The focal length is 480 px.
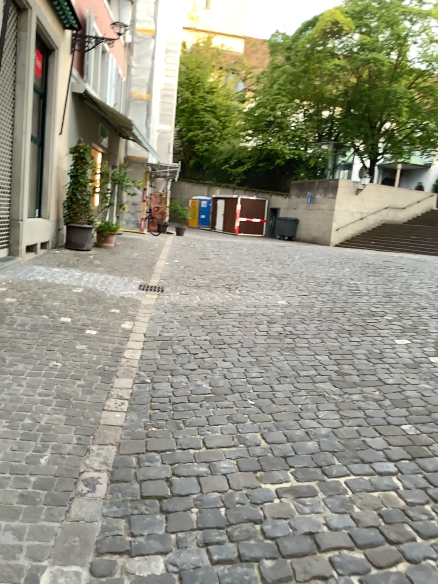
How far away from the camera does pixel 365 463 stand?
2727 mm

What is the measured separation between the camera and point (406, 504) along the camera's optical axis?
7.81ft

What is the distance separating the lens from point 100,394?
3387 millimetres

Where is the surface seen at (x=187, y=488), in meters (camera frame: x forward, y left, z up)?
(2.44, 0.17, -1.00)

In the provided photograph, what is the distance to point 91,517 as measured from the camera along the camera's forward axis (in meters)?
2.18

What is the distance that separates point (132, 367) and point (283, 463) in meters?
1.67

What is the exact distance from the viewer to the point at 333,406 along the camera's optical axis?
3445 millimetres

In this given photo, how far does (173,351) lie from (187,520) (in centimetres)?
229

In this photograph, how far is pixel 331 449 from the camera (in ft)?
9.39

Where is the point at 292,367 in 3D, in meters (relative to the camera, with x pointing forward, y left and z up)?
(4.19, -0.62, -0.67)

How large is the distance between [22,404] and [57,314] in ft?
6.52

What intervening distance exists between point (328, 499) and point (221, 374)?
168cm

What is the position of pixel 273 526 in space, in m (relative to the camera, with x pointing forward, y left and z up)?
(2.19, -0.24, -1.07)

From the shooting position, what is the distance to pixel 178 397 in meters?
3.48

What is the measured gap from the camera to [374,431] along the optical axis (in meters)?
3.10

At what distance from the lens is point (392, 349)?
483cm

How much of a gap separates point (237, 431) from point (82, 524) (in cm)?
116

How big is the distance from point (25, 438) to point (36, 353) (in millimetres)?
1319
